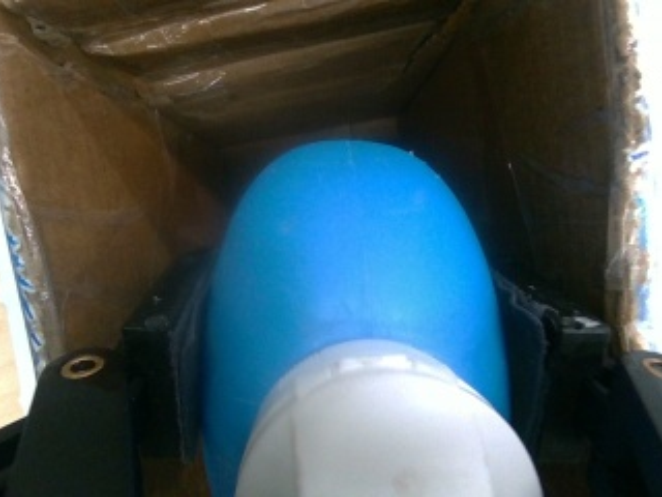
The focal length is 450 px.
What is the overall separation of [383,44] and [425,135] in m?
0.054

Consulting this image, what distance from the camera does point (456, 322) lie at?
0.253ft

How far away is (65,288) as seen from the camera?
0.081m

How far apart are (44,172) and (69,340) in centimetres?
3.4

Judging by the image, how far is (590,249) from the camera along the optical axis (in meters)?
0.084

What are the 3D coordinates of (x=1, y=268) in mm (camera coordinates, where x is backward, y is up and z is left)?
(-246, -11, 191)

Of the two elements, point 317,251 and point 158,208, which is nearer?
point 317,251

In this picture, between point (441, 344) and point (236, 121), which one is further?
point (236, 121)

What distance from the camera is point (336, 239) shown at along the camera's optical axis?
0.079 m

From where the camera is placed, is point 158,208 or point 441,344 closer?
point 441,344

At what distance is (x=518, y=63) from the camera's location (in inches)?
3.92

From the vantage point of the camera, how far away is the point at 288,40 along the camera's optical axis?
0.122 meters

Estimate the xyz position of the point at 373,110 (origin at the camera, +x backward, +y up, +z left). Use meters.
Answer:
(-0.207, 0.063, -0.019)

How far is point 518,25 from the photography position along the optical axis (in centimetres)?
9.7

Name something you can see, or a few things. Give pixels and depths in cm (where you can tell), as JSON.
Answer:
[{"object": "white cap", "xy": [387, 425]}, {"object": "blue bottle", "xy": [354, 280], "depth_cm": 7.6}]

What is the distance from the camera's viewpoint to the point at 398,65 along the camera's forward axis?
150mm

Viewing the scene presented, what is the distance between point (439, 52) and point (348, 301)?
102 mm
